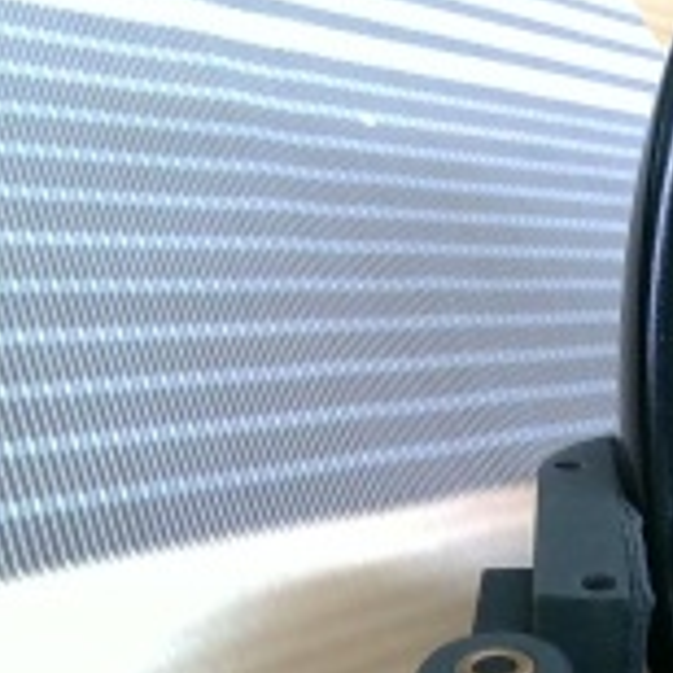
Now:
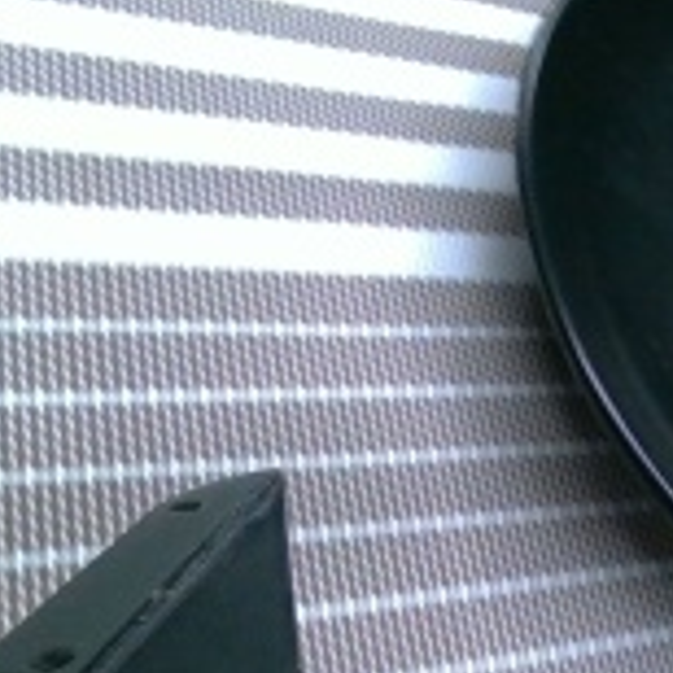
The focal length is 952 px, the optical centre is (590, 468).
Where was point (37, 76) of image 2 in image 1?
out of view
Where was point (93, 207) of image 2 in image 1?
out of view
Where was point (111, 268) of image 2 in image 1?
out of view
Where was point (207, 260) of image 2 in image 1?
out of view
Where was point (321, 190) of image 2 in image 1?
out of view
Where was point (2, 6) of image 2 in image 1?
out of view
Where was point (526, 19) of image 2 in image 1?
out of view
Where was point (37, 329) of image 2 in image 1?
out of view
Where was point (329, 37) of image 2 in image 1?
out of view
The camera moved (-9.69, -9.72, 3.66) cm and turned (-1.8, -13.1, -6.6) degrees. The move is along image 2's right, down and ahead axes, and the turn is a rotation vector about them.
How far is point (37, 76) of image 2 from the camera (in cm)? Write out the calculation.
Same point in image 1: out of view, so can't triangulate
Estimated depth ≈ 16.4 cm
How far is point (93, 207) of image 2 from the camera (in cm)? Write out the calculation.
Same point in image 1: out of view, so can't triangulate
Estimated depth ≈ 15.9 cm
